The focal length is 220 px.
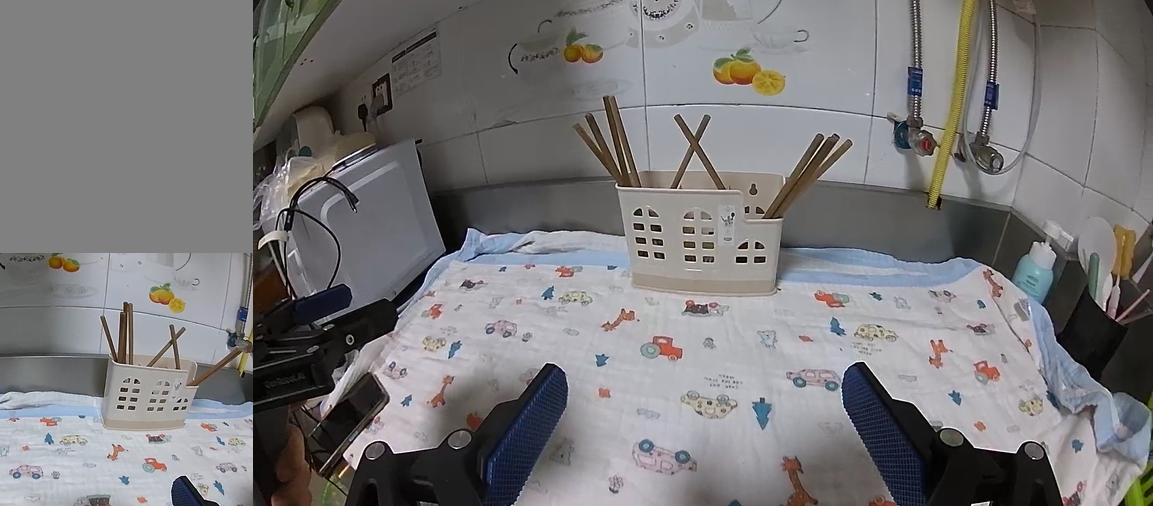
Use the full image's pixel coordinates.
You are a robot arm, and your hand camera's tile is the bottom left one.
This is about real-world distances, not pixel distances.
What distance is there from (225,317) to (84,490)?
566 millimetres

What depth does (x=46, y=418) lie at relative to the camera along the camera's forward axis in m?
0.431

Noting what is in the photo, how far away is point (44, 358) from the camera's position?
45.1 centimetres

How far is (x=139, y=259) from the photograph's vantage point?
449 millimetres

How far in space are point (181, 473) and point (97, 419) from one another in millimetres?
209

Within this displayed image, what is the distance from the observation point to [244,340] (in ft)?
1.798

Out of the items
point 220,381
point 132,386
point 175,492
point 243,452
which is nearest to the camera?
point 175,492

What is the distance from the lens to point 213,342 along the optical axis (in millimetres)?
595

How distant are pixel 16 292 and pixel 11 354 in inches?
5.49

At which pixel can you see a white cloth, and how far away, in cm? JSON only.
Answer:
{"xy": [45, 485], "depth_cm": 28.1}

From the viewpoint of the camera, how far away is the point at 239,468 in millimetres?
395

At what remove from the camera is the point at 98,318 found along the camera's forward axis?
482mm

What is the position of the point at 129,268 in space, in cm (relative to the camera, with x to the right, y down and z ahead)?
(1.7, -24.9, 45.2)

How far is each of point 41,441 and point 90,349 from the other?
0.784 feet

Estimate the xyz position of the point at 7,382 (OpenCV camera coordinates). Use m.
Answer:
(-0.264, 0.002, 0.444)

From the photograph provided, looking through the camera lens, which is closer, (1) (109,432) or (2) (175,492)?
(2) (175,492)

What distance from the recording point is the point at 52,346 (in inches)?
18.69

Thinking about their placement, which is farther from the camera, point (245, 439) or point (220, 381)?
point (220, 381)
